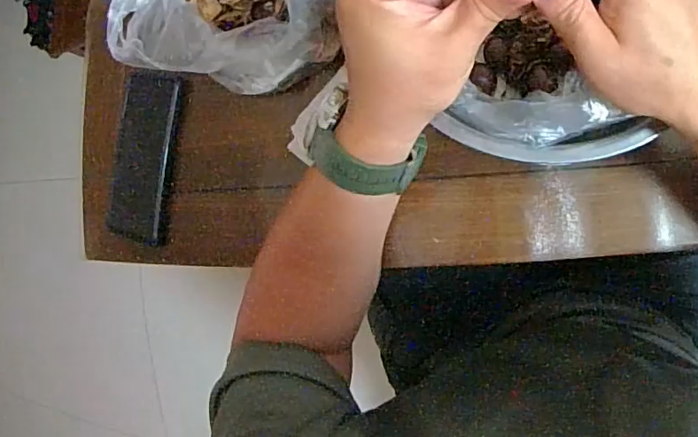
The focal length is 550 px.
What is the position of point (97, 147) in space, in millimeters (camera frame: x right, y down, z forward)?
(-283, -66, 554)

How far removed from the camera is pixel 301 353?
0.39 meters

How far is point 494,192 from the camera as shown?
1.325ft

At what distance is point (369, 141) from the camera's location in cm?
30.0

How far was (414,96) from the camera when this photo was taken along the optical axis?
0.858 feet

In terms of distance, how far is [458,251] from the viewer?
1.390 ft

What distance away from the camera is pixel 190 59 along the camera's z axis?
14.73 inches

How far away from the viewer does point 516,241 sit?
404mm

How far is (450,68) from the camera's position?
24.7cm

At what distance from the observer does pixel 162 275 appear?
1.60 meters
